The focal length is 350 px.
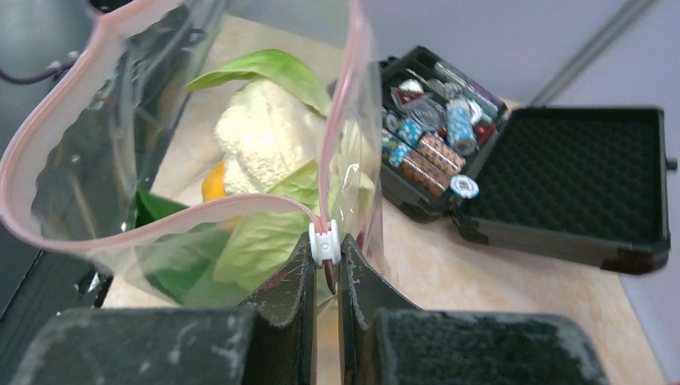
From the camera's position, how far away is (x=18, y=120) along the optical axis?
38.8 centimetres

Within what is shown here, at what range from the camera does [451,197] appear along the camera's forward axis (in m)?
0.461

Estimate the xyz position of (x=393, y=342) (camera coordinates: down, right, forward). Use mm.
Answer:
(14, 5, 32)

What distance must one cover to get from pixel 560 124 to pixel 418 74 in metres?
0.256

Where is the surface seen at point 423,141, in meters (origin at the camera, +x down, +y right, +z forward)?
(-0.075, 0.117, 0.488)

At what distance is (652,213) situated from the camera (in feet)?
1.225

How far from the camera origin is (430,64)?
662 millimetres

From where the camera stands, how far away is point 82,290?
0.318 metres

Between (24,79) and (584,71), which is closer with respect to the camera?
(24,79)

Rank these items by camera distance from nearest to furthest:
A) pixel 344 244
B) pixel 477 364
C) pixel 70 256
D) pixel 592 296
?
pixel 477 364, pixel 344 244, pixel 70 256, pixel 592 296

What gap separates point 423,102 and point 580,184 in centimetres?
24.5

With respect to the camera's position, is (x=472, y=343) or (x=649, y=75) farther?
(x=649, y=75)

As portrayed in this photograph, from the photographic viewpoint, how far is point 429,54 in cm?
65.9

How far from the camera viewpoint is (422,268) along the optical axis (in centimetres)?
45.1

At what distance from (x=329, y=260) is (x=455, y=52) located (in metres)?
0.748

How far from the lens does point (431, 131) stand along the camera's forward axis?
1.669 feet

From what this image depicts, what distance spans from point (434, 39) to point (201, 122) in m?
0.511

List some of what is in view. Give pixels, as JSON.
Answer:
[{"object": "pink zipper", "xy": [122, 238]}]
